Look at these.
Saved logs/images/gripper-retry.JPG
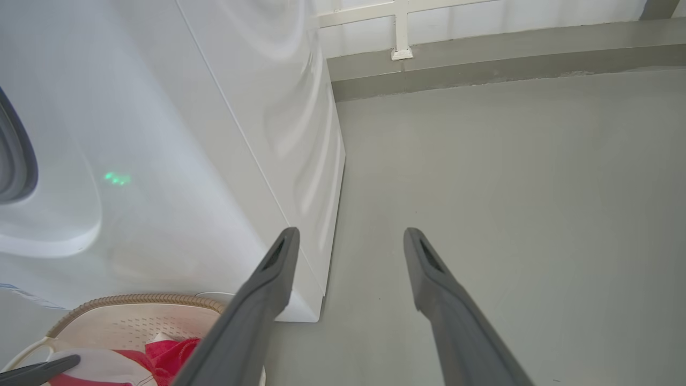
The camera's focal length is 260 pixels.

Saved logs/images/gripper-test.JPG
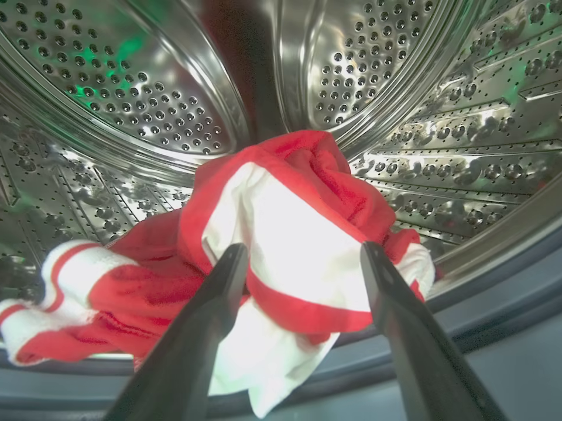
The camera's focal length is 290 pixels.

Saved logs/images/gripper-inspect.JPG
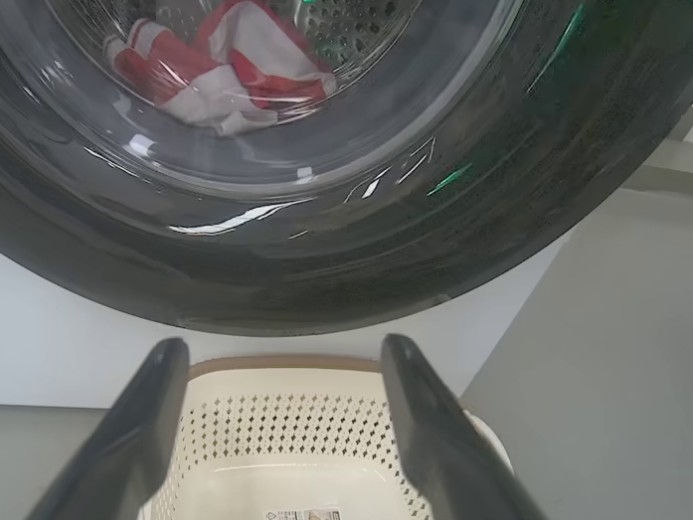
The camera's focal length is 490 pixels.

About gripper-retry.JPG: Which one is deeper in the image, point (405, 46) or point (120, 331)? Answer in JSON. {"estimate": "point (405, 46)"}
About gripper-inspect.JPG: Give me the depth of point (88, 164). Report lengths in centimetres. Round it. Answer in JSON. {"estimate_cm": 30}
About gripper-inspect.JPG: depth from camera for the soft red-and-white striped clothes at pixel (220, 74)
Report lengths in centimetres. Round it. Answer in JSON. {"estimate_cm": 39}
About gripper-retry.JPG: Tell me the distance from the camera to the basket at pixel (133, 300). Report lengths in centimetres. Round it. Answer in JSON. {"estimate_cm": 34}
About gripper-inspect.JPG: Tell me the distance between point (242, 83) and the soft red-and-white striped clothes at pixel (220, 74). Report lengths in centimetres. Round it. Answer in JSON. {"estimate_cm": 2}
